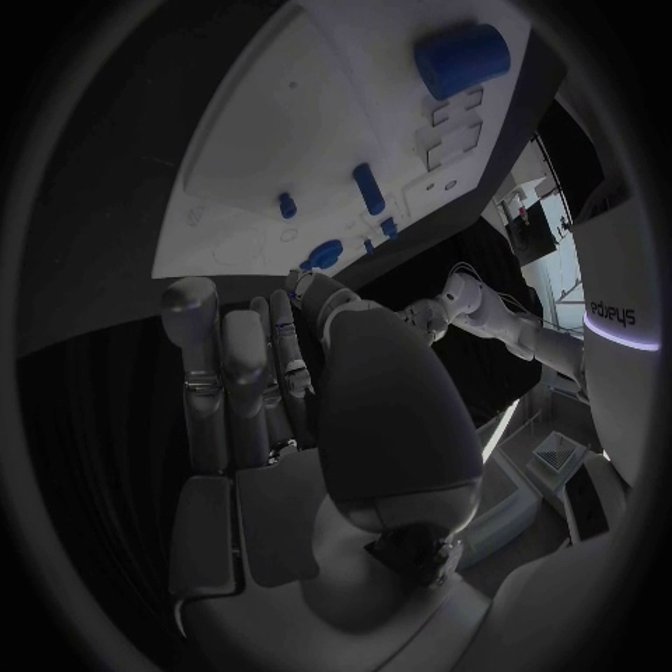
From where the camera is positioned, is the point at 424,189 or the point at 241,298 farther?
the point at 241,298

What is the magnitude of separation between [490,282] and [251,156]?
1531 mm

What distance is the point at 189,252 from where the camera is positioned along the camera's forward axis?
0.143 meters

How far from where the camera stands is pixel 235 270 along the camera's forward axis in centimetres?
22.1

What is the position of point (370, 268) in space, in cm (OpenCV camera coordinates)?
(11.5, -16.2, 54.8)

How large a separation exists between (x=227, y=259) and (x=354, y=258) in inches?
11.15

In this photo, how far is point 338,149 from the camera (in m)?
0.113

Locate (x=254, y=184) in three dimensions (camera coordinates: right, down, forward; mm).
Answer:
(-54, -84, 108)

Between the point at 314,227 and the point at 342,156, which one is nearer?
the point at 342,156

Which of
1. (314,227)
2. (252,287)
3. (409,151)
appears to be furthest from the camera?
(252,287)

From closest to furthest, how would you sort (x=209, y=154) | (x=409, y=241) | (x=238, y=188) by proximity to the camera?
(x=209, y=154) < (x=238, y=188) < (x=409, y=241)

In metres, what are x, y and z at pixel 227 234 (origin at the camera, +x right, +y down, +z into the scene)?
(-0.100, -0.077, 0.155)

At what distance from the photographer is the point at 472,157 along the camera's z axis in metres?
0.174

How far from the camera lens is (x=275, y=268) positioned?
27.1 centimetres

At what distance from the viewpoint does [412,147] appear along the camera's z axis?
147 mm

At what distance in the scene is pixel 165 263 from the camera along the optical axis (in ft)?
0.437

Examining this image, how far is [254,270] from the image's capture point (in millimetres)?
245

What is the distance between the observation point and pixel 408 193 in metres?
0.226

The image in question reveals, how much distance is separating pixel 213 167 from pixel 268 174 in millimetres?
39

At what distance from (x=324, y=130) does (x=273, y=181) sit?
0.045 m

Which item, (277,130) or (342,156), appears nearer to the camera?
(277,130)

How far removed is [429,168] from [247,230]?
19.7 cm

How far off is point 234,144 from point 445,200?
0.365 m
